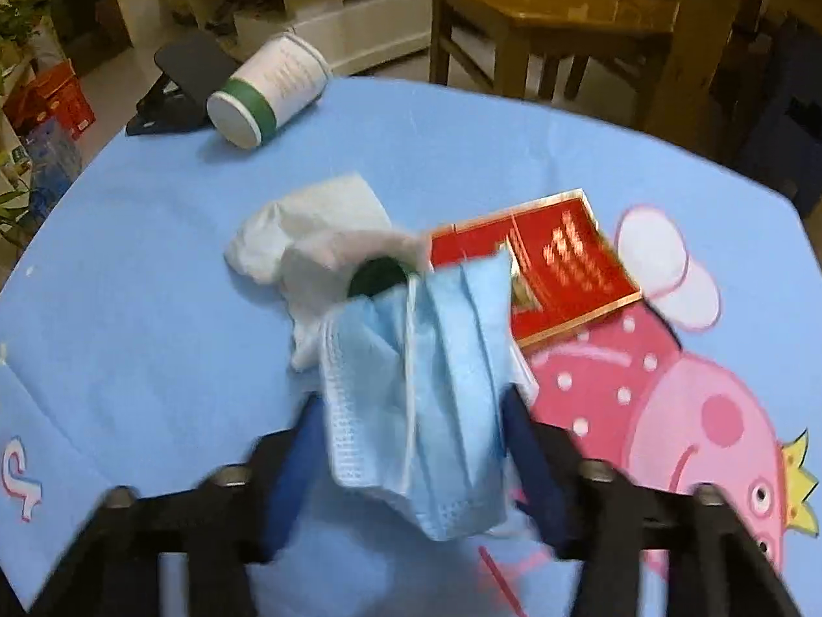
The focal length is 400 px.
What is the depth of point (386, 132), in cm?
25.3
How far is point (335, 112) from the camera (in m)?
0.27
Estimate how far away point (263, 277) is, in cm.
17.7
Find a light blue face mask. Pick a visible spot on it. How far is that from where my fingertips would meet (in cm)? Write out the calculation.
Where the fingertips would meet: at (413, 403), depth ≈ 12.9 cm
Light blue face mask: at (414, 361), depth ≈ 11.3 cm
Ahead = object depth - fingertip depth = 11.3 - 12.9 = -1.6 cm
Right of the fingertips ≈ 0.0 cm
Down from the fingertips ≈ -1.7 cm
Straight-line distance = sqrt(ahead^2 + right^2 + down^2) = sqrt((-1.6)^2 + 0.0^2 + (-1.7)^2) = 2.3 cm
